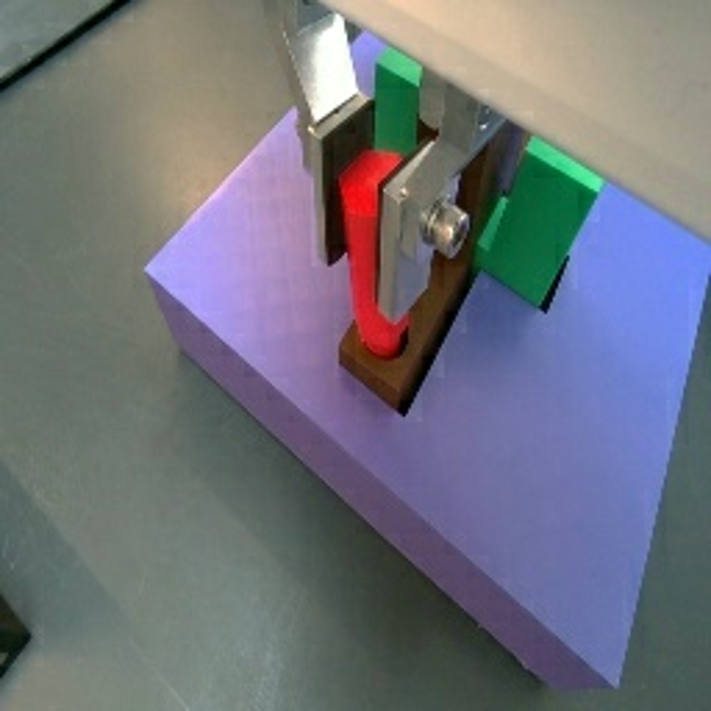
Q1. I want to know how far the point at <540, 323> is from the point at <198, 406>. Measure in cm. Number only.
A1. 17.9

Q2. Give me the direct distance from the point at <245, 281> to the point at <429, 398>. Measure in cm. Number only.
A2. 9.4

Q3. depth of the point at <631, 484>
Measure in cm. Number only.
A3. 17.4

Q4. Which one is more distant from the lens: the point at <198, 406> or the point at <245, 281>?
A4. point at <198, 406>

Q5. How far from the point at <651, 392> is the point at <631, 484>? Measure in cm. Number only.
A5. 3.8

